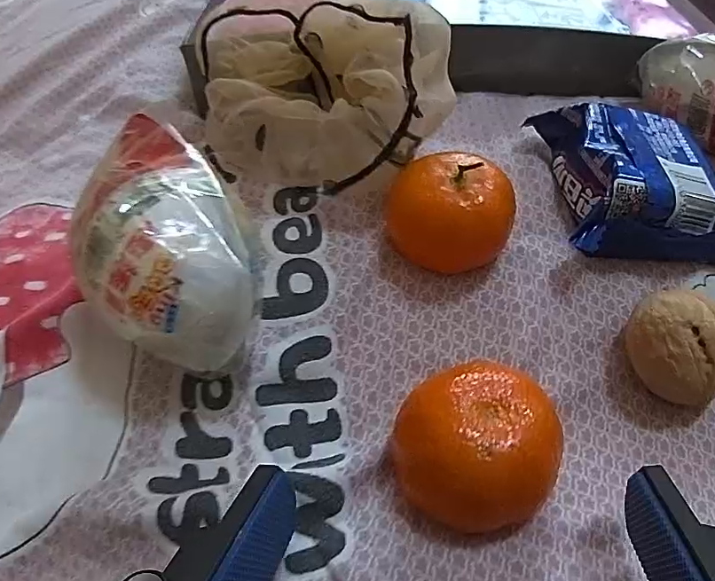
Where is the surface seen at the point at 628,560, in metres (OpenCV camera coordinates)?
(0.063, 0.065, 0.107)

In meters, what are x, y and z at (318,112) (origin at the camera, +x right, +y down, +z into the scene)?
(-0.014, -0.058, 0.174)

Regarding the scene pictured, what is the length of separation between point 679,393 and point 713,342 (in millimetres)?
17

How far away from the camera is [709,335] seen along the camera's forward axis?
0.403 feet

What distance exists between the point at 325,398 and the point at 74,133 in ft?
0.638

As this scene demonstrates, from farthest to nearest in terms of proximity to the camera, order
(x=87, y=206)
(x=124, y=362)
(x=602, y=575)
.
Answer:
(x=124, y=362), (x=87, y=206), (x=602, y=575)

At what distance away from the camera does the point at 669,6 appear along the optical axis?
300mm

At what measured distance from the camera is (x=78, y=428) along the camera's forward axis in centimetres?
14.3

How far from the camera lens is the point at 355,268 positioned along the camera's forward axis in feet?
0.547

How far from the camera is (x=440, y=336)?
0.153 m

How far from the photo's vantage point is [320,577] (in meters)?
0.113

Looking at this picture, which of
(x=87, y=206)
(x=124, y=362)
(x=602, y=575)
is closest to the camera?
(x=602, y=575)

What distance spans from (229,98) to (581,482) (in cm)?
16.7

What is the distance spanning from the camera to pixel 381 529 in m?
0.120

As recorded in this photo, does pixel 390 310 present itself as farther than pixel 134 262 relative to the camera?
Yes

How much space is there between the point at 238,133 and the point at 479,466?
134 millimetres

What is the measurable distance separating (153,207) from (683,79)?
19.5cm

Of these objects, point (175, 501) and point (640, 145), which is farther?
point (640, 145)

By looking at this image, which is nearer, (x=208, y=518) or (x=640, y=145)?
(x=208, y=518)

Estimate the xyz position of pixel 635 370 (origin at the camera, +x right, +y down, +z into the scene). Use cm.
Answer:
(7.6, 2.2, 13.6)

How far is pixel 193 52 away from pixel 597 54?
17.8 cm

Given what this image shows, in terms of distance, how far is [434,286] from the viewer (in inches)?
6.39

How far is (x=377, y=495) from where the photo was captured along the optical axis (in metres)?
0.126
